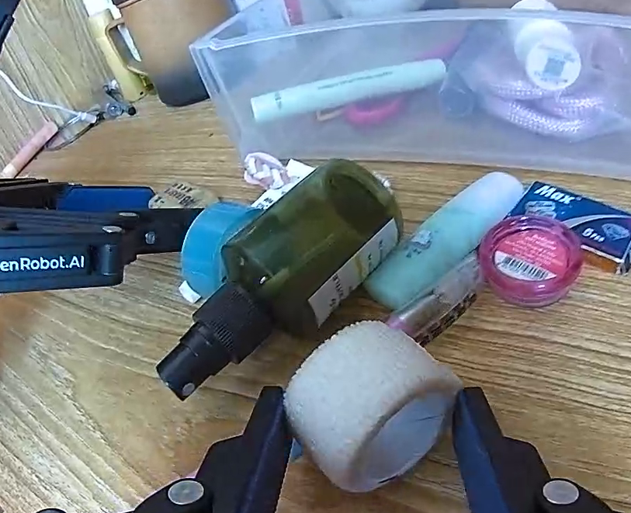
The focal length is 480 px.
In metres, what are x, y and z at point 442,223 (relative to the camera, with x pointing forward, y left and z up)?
(0.166, -0.045, 0.012)

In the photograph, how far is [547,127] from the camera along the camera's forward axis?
0.174 meters

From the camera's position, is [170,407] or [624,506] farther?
[170,407]

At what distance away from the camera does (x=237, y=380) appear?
16.1 centimetres

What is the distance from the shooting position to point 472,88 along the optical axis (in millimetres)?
176

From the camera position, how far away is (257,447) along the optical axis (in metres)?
0.088

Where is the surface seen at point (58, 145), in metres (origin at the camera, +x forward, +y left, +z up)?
(0.435, 0.266, 0.116)

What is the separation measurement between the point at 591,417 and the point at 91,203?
238 mm

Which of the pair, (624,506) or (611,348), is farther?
(611,348)

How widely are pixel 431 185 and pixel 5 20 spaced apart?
0.186m

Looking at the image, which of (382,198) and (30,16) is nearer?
(382,198)

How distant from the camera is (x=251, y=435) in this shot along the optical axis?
9.3 cm

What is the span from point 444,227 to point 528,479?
10.6 cm

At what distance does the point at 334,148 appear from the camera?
0.233m

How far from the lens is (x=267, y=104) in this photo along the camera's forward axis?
0.741 feet

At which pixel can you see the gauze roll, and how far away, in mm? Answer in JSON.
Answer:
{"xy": [369, 417], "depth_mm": 93}

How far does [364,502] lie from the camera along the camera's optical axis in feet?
0.385

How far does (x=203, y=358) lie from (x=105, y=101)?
1.366 feet
